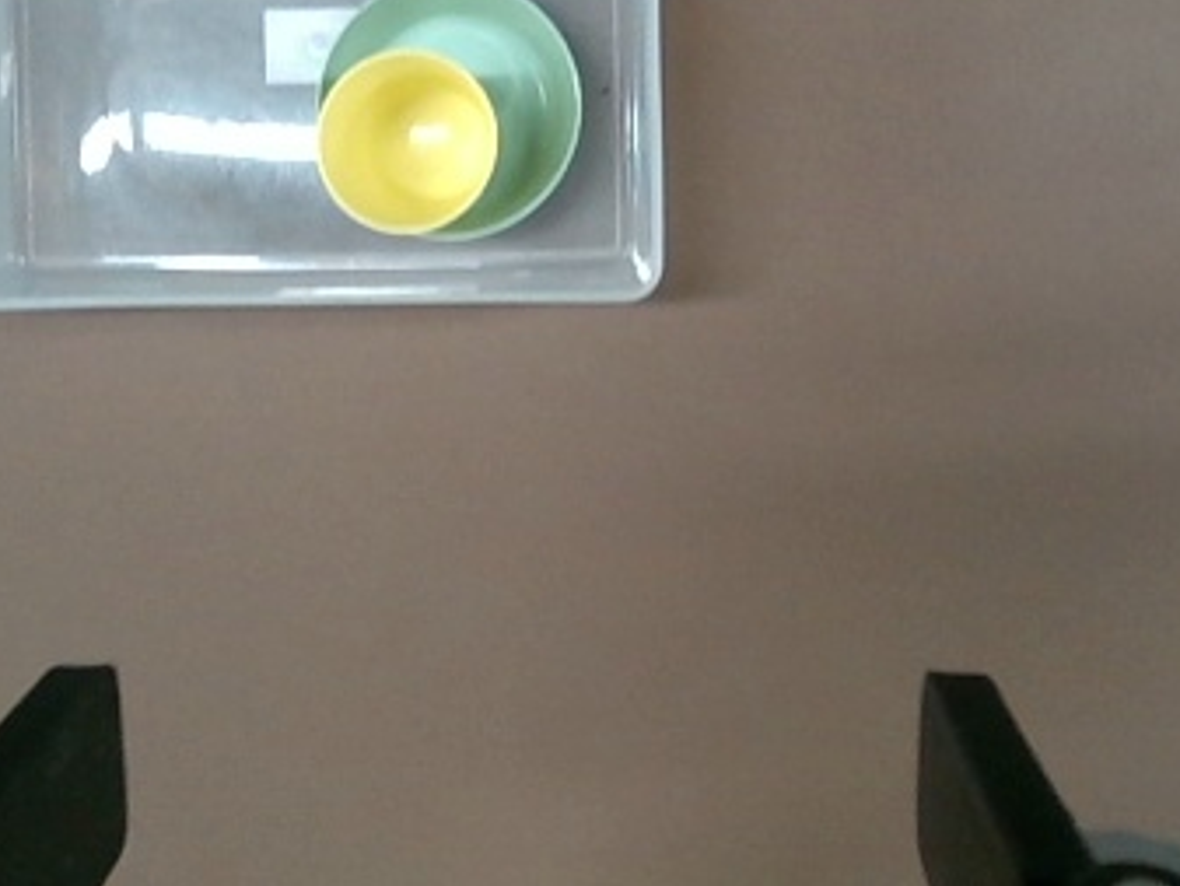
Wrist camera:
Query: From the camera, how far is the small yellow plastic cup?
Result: 22.6 inches
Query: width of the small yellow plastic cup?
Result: 2.9 inches
